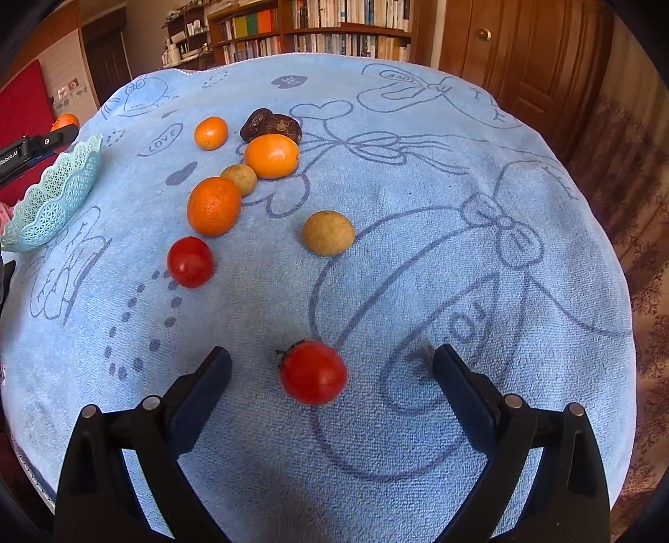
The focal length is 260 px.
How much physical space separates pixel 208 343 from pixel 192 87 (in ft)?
1.906

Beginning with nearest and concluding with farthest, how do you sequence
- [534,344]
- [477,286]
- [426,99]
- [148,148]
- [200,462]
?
[200,462], [534,344], [477,286], [148,148], [426,99]

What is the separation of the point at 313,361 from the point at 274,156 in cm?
14.6

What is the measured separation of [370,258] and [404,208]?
0.051 meters

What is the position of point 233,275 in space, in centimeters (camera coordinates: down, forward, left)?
(0.0, 14.3, 5.8)

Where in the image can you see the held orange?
[65, 121]

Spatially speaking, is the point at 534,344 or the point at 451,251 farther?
the point at 451,251

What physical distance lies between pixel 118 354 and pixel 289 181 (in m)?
0.170

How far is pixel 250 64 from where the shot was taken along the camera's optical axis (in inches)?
15.70

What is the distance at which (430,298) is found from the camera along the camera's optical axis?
13.2 cm

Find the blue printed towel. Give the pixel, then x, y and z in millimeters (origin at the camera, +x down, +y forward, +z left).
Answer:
(418, 188), at (-66, 181, -66)

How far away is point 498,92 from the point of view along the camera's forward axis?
0.819 m

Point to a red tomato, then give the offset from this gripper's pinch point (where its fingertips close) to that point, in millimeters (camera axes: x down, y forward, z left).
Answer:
[312,372], offset (1, -34, 9)

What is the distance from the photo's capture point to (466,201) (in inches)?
6.80

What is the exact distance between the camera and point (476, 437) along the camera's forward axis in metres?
0.064

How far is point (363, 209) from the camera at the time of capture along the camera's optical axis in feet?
0.554

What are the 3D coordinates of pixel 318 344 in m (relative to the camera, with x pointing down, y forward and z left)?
(0.030, 0.108, 0.006)

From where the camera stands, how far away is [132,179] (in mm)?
213

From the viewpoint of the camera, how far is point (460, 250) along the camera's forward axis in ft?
0.485

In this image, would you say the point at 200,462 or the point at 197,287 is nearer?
the point at 200,462
